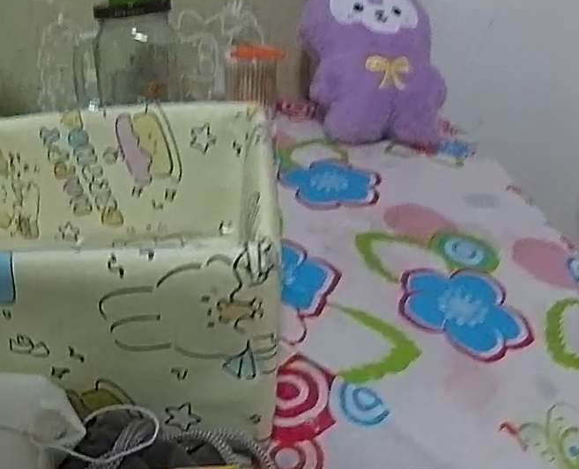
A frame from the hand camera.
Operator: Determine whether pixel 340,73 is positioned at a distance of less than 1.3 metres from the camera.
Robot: yes
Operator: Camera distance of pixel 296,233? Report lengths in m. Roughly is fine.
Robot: 0.36
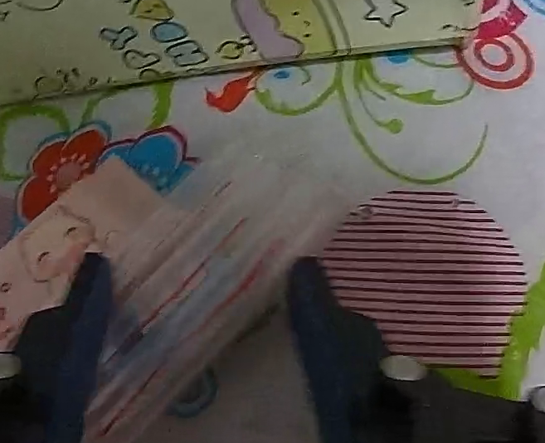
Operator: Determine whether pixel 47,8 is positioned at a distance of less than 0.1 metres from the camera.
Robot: no
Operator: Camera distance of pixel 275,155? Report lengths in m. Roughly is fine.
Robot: 0.16
